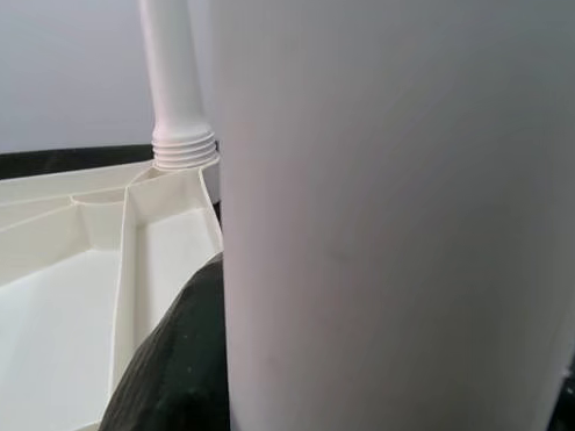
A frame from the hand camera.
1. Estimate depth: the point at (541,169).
about 4.7 centimeters
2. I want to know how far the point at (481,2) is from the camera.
about 4.1 centimeters
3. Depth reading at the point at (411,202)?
about 4.9 centimeters
